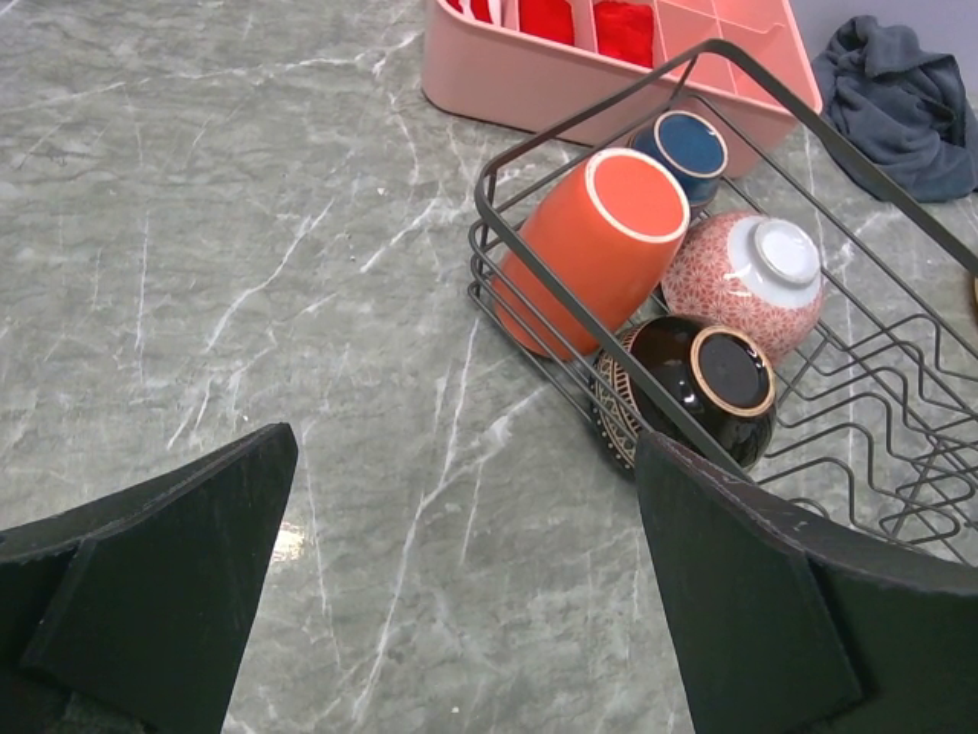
Splitting the image down the middle, would the left piece hold more or less of the cup than the right piece?
Less

Which way should the gripper move sideways to bump into the cup, right or left, from the camera's view?
Right

